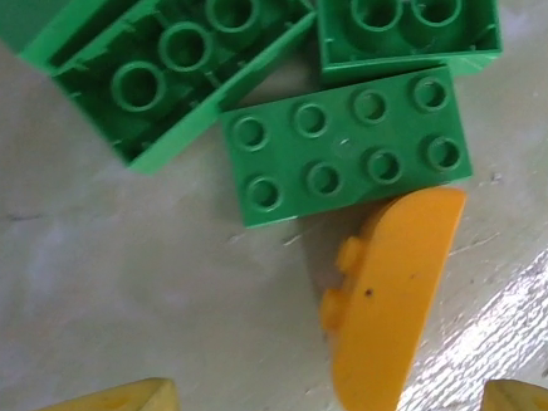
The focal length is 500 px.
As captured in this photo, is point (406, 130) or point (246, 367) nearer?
point (406, 130)

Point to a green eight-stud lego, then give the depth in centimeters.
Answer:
(348, 162), 13.0 centimeters

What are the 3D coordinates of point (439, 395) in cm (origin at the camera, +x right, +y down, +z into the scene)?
(5.1, 5.8, 14.6)

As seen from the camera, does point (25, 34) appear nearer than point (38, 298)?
Yes

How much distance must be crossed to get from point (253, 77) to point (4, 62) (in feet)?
0.258

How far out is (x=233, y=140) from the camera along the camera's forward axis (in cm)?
13.2

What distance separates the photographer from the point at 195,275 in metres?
0.152

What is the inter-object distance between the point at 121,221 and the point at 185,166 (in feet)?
0.084

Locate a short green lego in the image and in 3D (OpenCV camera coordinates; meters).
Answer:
(405, 11), at (0.036, -0.053, 0.132)

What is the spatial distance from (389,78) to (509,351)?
0.091 meters

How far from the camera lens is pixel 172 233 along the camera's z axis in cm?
15.3

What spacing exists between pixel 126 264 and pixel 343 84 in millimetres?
84

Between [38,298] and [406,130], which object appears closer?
[406,130]

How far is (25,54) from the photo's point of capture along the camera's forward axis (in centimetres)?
12.6

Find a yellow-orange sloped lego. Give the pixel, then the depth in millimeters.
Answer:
(392, 294), 117 millimeters

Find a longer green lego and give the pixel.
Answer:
[185,62]

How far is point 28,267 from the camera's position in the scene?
15.5cm

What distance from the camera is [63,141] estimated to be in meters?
0.156

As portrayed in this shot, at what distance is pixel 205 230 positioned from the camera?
152 millimetres

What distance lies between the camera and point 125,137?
134 mm

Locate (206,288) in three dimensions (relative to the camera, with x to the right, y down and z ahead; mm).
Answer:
(-20, 25, 151)
